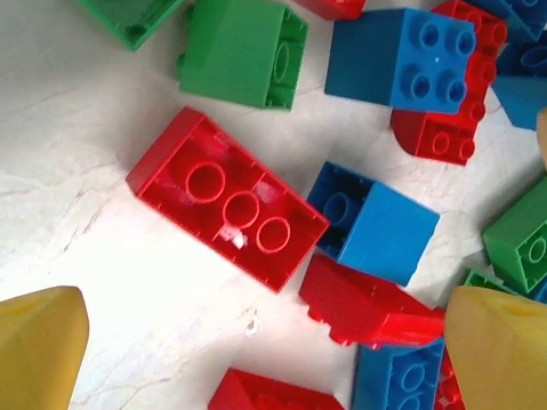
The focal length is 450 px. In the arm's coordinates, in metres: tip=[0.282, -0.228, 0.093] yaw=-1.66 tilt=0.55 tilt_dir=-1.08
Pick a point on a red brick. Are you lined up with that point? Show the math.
Red brick: pixel (231, 197)
Where the gripper would land: (188, 232)
Gap right in the image ~ 0.015 m
Gap up in the image ~ 0.009 m
Image right, in the arm's axes = (cos(yaw), sin(yaw)) = (cos(-1.66), sin(-1.66)) = (-0.089, -0.996)
Image up, in the arm's axes = (-sin(yaw), cos(yaw)) = (0.996, -0.089)
Move = gap right * image right + gap up * image up = 0.015 * (-0.089, -0.996) + 0.009 * (0.996, -0.089) = (0.008, -0.016) m
Target = tip + move = (0.282, -0.228) + (0.008, -0.016) = (0.290, -0.244) m
Length of the move = sqrt(0.008**2 + (-0.016)**2) = 0.018 m
Lined up (within 0.02 m)? 0.018 < 0.02, so yes
